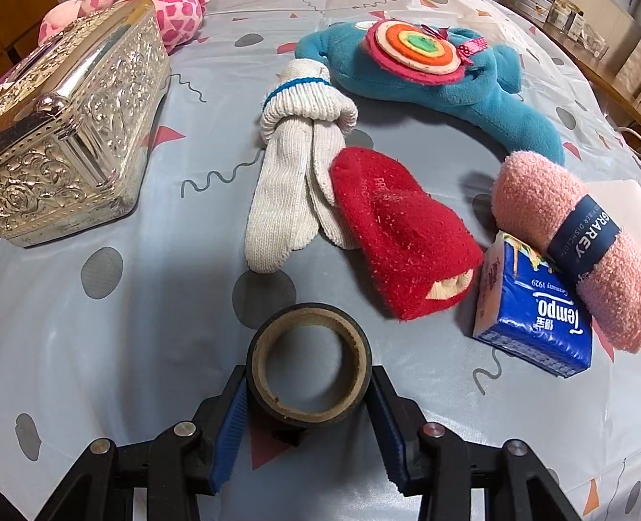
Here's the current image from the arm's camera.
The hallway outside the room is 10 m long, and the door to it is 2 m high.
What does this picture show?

A black gripper is near a roll of tape on a patterned tablecloth, with knitwear, a blue plush toy, a Tempo pack, a pink fuzzy roll and an ornate silver box around it.

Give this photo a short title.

Gripper above assorted household items

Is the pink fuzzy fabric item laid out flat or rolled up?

It is rolled up with a dark blue band around it.

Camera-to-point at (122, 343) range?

About 118 mm

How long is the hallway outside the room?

The hallway is 10 m long.

